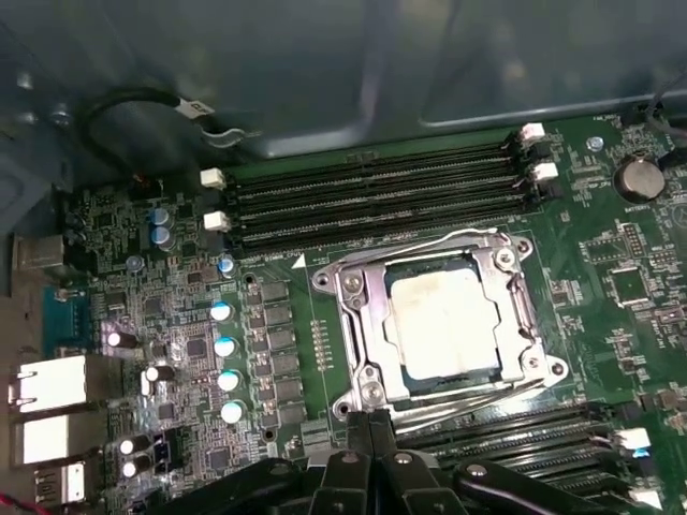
Input: From where this photo was taken, how far away is the small flat square cpu @ (442, 325) in millimeters? Just the number.
Output: 182
Input: Give me the depth of the green motherboard @ (601, 279). Use millimeters. Just the number.
Output: 198
Input: Depth to pixel (227, 364), please. Use millimeters. Just the number.
Output: 183
